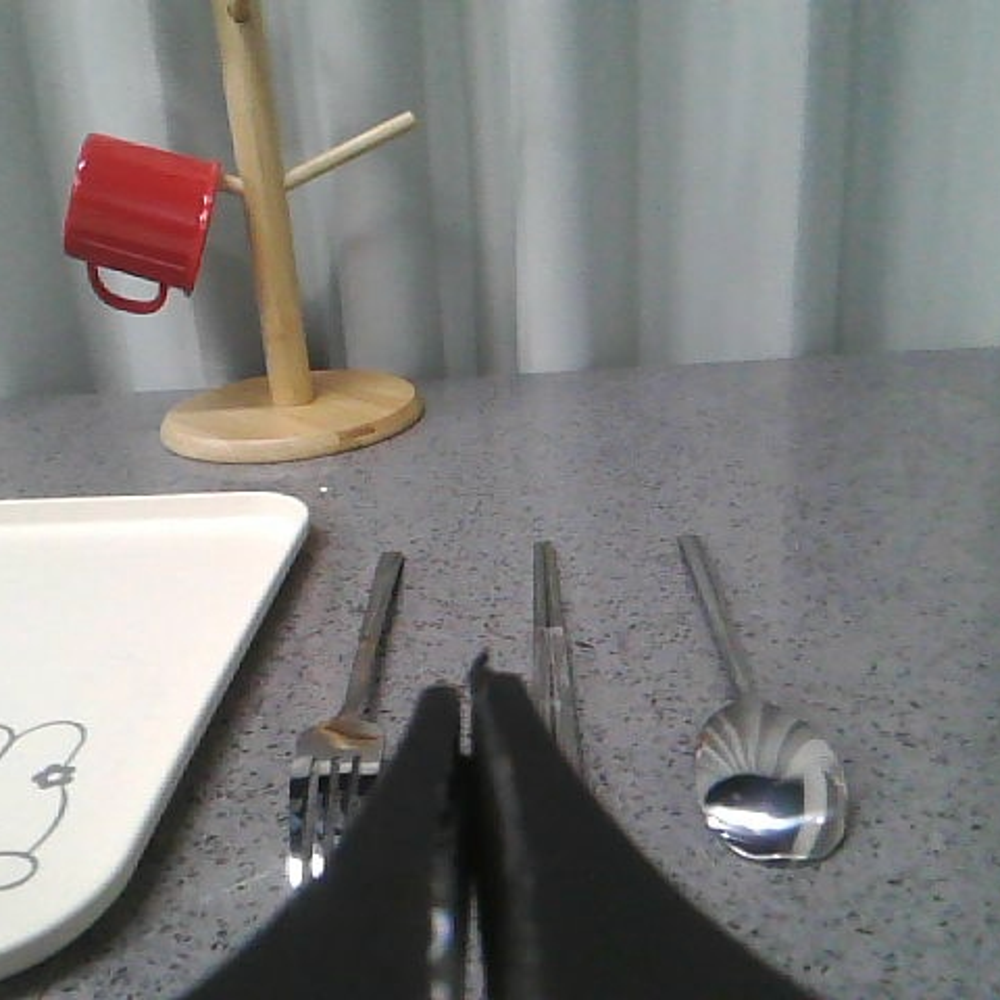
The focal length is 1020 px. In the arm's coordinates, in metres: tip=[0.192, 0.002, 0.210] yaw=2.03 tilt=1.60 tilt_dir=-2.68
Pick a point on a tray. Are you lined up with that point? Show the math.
Tray: at (13, 665)
Where the gripper would land if lowered straight down: below the image
Offset right in the image ≈ -0.163 m
Offset up in the image ≈ 0.211 m
Image right, in the arm's axes = (cos(yaw), sin(yaw)) = (cos(2.03), sin(2.03)) = (-0.443, 0.896)
Image up, in the arm's axes = (-sin(yaw), cos(yaw)) = (-0.896, -0.443)
Move = offset right × image right + offset up × image up = -0.163 × (-0.443, 0.896) + 0.211 × (-0.896, -0.443) = (-0.117, -0.240) m
Target = tip + move = (0.192, 0.002) + (-0.117, -0.240) = (0.075, -0.238) m
Length of the move = √((-0.117)² + (-0.240)²) = 0.267 m
Lined up (within 0.02 m)? 0.267 ≥ 0.02, so no
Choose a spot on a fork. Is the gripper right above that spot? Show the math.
Fork: at (338, 751)
Where the gripper would land if lowered straight down: below the image
Offset right in the image ≈ -0.042 m
Offset up in the image ≈ 0.128 m
Image right, in the arm's axes = (cos(yaw), sin(yaw)) = (cos(2.03), sin(2.03)) = (-0.443, 0.896)
Image up, in the arm's axes = (-sin(yaw), cos(yaw)) = (-0.896, -0.443)
Move = offset right × image right + offset up × image up = -0.042 × (-0.443, 0.896) + 0.128 × (-0.896, -0.443) = (-0.096, -0.094) m
Target = tip + move = (0.192, 0.002) + (-0.096, -0.094) = (0.096, -0.092) m
Length of the move = √((-0.096)² + (-0.094)²) = 0.134 m
Lined up (within 0.02 m)? 0.134 ≥ 0.02, so no
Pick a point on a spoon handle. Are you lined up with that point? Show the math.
Spoon handle: at (694, 553)
Where the gripper would land if lowered straight down: below the image
Offset right in the image ≈ 0.080 m
Offset up in the image ≈ 0.265 m
Image right, in the arm's axes = (cos(yaw), sin(yaw)) = (cos(2.03), sin(2.03)) = (-0.443, 0.896)
Image up, in the arm's axes = (-sin(yaw), cos(yaw)) = (-0.896, -0.443)
Move = offset right × image right + offset up × image up = 0.080 × (-0.443, 0.896) + 0.265 × (-0.896, -0.443) = (-0.273, -0.046) m
Target = tip + move = (0.192, 0.002) + (-0.273, -0.046) = (-0.081, -0.044) m
Length of the move = √((-0.273)² + (-0.046)²) = 0.277 m
Lined up (within 0.02 m)? 0.277 ≥ 0.02, so no
